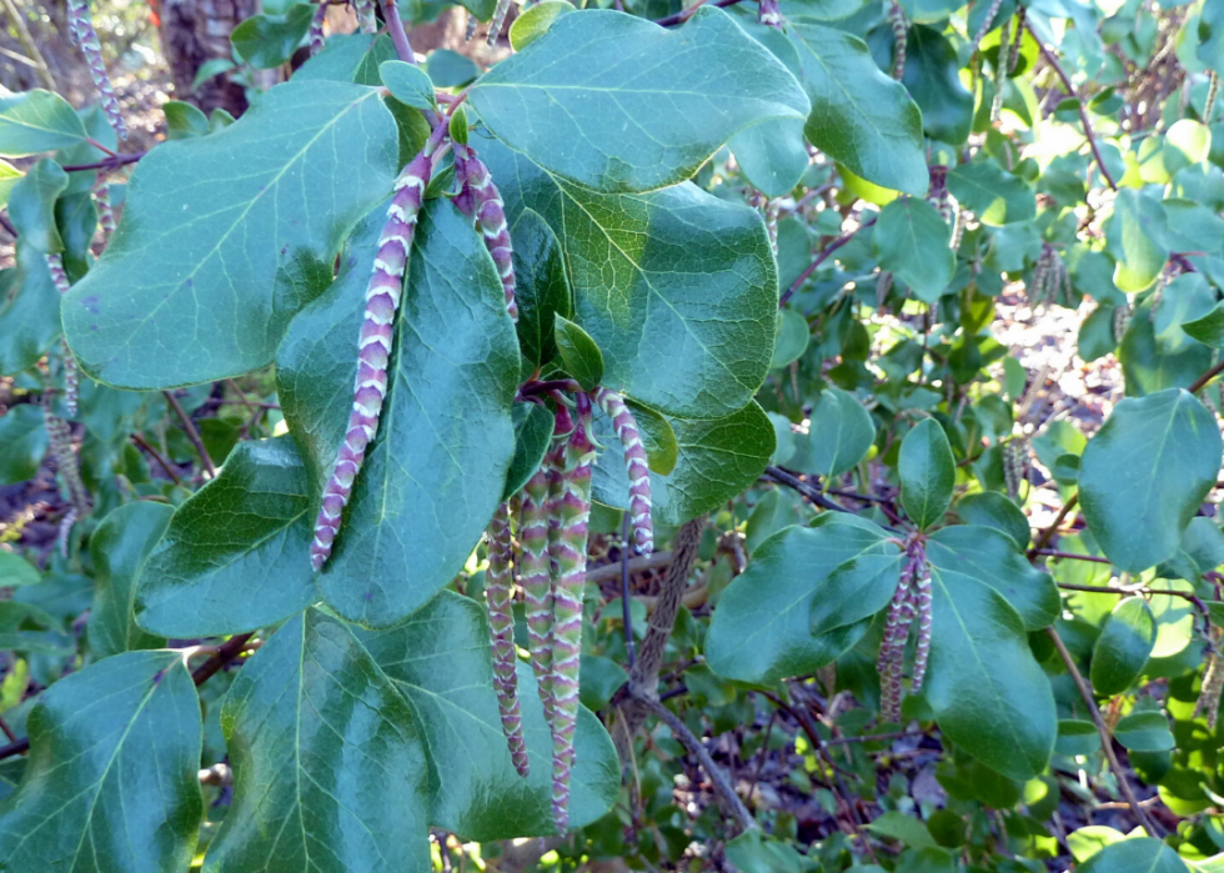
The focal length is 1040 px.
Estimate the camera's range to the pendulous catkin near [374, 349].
176 mm
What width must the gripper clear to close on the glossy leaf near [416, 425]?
40 mm
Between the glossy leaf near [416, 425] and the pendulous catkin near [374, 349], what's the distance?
16 mm
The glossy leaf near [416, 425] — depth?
183 mm
